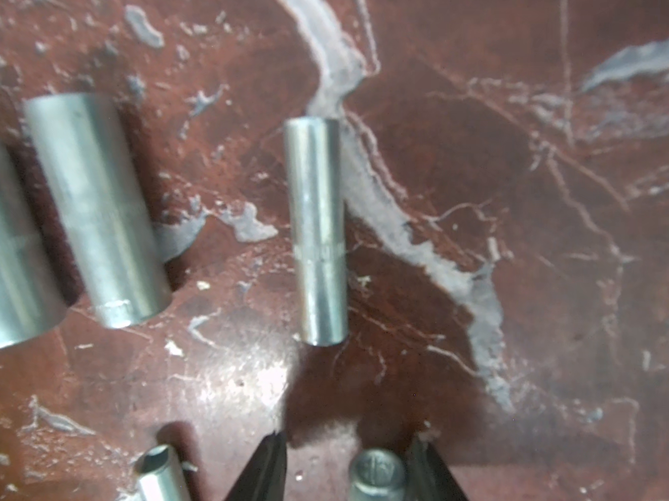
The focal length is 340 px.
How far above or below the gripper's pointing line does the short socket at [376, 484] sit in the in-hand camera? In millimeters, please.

Looks like 5 millimetres down.

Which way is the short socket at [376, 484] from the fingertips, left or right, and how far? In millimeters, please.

From here, 9 millimetres right.

